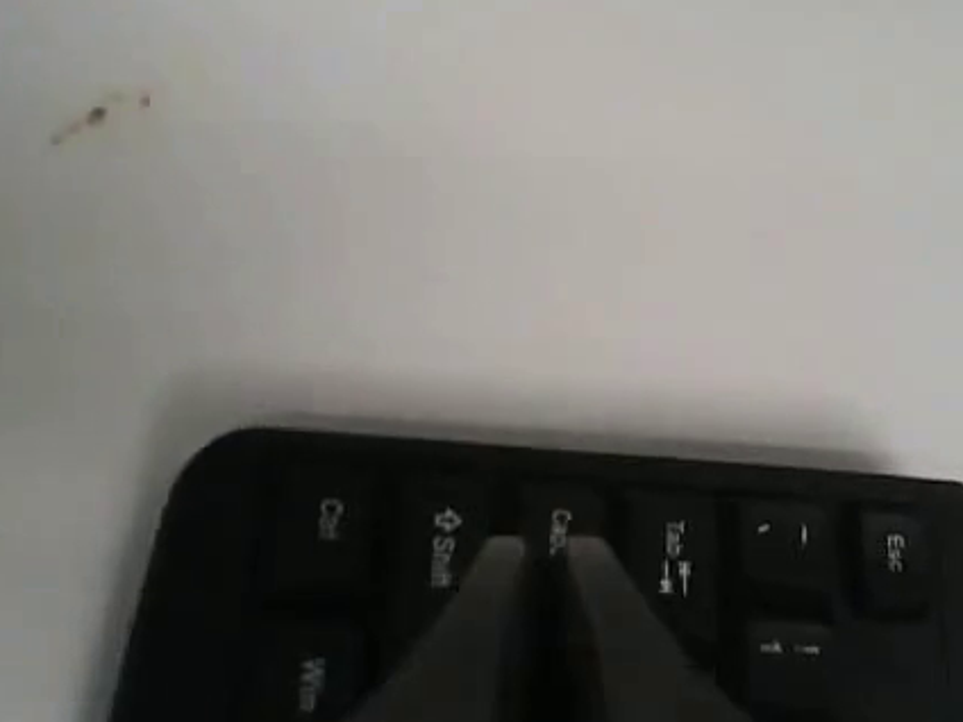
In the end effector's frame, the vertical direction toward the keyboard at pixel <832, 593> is down.
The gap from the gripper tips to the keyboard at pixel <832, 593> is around 0.082 m.
